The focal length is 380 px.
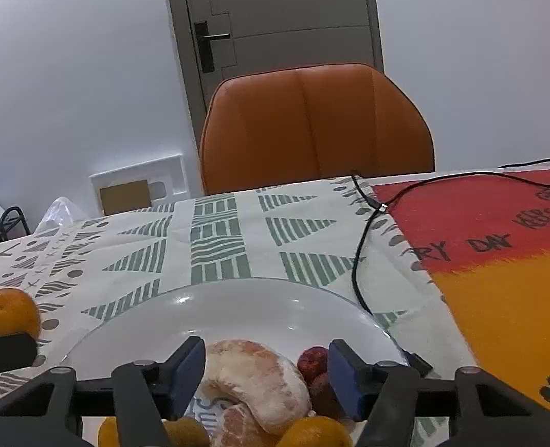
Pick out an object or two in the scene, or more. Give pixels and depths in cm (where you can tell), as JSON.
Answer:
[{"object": "black cable", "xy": [362, 244]}, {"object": "plate", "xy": [254, 298], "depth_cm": 25.7}, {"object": "orange chair", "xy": [316, 130], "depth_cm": 79.1}]

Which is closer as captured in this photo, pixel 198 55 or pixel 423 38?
pixel 423 38

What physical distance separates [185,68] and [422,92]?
3.224 ft

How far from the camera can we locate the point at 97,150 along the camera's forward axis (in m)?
1.644

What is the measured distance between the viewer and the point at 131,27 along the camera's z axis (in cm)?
144.4

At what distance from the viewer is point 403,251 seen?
0.314 m

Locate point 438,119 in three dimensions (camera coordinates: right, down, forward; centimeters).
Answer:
(57.4, -37.3, 123.3)

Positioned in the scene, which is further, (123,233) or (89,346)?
(123,233)

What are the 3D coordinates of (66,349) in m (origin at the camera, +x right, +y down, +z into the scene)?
(-0.172, 0.100, 0.269)

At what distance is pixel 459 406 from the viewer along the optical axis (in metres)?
0.068

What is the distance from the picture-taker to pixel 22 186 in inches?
65.16

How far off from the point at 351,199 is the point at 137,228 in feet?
0.889

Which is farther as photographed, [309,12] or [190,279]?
[309,12]

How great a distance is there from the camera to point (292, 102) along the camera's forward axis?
30.50 inches

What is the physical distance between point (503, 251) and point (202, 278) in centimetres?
29.3

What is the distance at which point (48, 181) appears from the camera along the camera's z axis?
1666 mm

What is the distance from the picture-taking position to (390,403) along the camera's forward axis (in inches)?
2.85

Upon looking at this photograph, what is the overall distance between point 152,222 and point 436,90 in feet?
3.656
